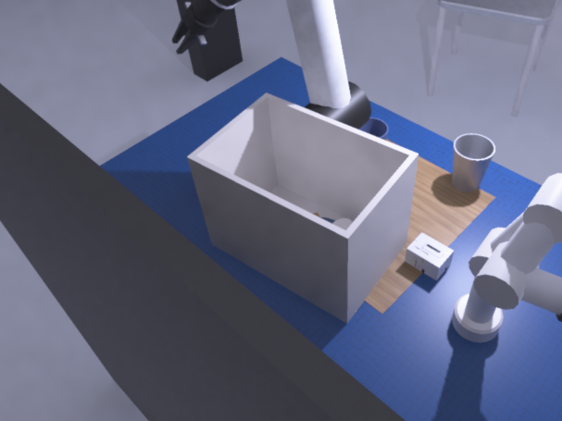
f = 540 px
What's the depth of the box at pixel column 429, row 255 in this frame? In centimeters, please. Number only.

91

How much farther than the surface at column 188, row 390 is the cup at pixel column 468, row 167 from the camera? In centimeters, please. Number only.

46

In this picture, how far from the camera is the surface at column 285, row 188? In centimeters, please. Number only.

109

